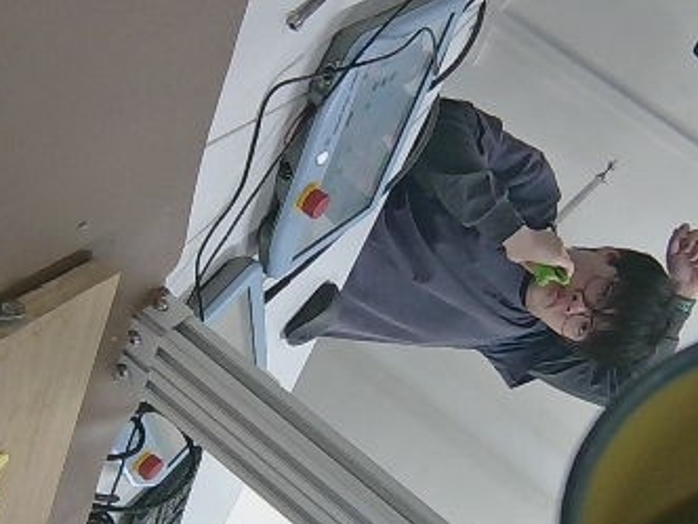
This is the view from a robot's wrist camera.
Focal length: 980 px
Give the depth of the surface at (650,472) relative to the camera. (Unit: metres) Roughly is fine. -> 0.16
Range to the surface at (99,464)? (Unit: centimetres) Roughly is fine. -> 71
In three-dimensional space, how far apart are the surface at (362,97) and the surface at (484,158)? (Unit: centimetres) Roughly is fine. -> 67
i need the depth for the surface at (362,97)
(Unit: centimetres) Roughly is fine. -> 94
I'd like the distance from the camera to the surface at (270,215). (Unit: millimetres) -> 1011
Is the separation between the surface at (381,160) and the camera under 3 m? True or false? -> True.
